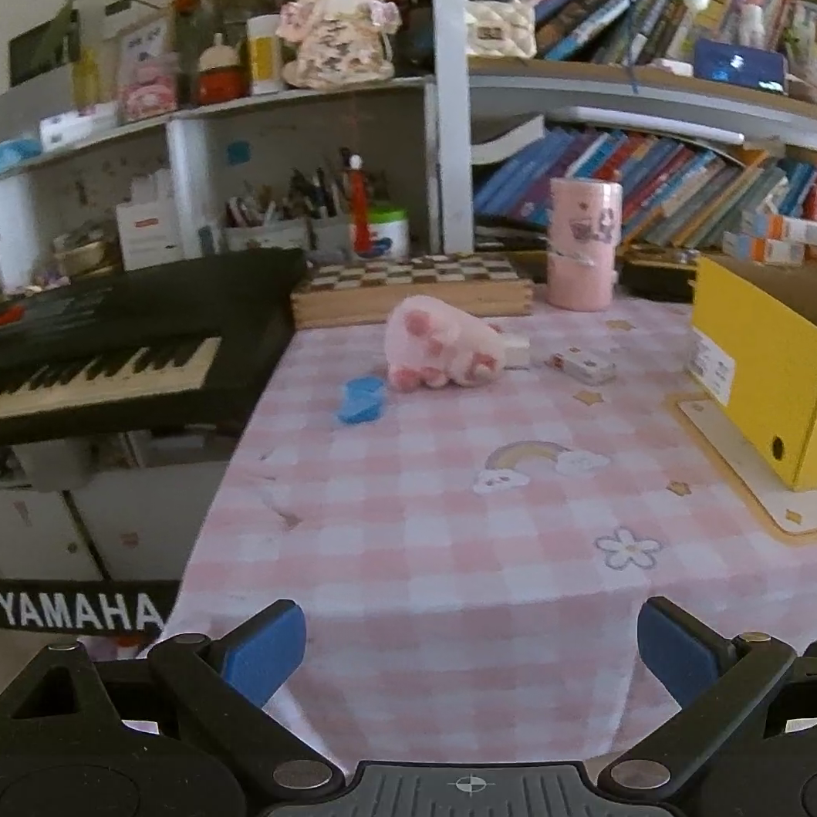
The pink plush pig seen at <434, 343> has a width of 71 mm.
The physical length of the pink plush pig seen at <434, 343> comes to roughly 102 mm.
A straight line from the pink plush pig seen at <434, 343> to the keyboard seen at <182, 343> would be 325 mm long.
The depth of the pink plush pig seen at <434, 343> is 473 mm.
